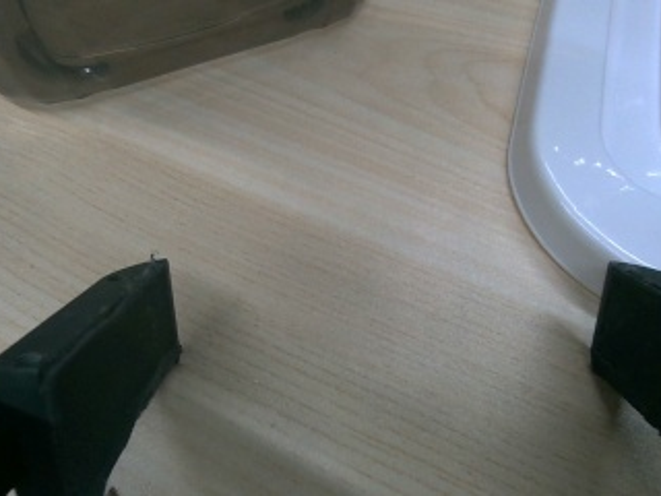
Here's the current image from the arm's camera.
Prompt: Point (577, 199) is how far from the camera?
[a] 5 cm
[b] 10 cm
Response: b

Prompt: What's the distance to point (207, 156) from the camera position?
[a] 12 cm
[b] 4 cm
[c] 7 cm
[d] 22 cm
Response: a

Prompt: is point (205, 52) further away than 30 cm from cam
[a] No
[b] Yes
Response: a

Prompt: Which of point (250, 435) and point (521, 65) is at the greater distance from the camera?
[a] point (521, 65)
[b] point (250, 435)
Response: a

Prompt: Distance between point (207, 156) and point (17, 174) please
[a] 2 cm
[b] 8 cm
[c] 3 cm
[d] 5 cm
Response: d

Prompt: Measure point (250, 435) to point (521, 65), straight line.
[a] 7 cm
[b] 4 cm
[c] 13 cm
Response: c

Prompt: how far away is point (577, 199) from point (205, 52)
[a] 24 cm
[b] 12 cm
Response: b

